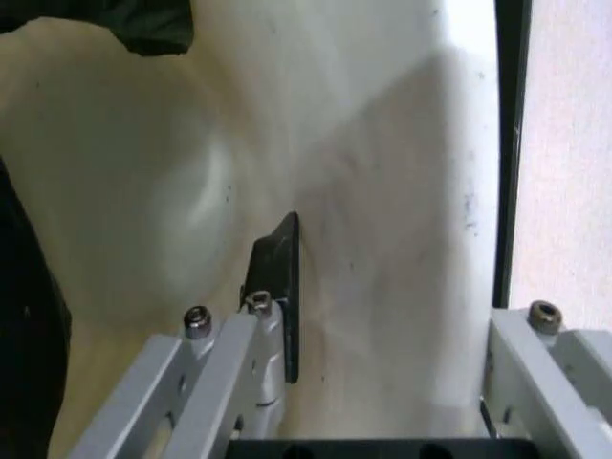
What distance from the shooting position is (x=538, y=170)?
0.322 metres

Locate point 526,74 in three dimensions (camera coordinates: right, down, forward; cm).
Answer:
(24.5, -12.8, 33.6)

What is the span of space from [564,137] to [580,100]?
0.026 m

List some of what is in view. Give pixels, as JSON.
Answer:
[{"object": "bin", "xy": [382, 191]}]

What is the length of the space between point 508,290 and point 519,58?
0.636 feet

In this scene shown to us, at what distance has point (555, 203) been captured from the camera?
0.306 metres

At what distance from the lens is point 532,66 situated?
1.075 ft

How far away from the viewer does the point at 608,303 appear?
0.271 meters

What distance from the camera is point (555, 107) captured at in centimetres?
30.6

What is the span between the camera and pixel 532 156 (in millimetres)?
328

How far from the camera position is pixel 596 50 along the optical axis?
0.900ft

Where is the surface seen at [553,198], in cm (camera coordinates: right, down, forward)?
(25.1, -2.4, 30.7)

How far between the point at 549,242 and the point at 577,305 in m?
0.050

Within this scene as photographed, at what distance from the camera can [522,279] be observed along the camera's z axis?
337 mm

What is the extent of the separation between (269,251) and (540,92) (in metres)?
0.358
